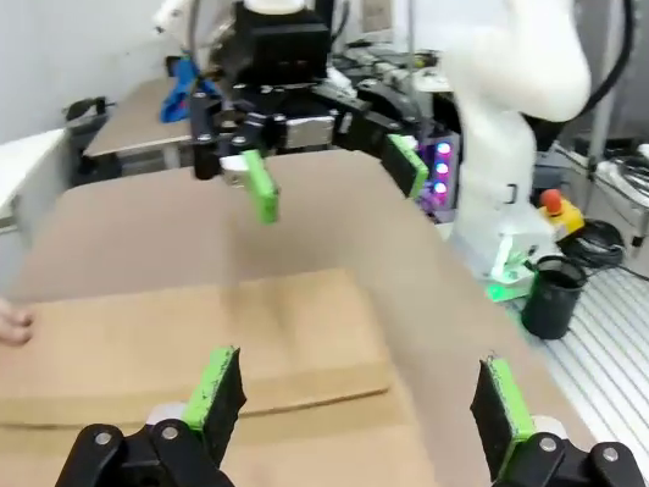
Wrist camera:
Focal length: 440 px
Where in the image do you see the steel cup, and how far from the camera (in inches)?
I'd need a view that shows the steel cup, and this one doesn't.
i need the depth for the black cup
Approx. 22.2 inches
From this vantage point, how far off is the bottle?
I don't see the bottle anywhere in the frame.
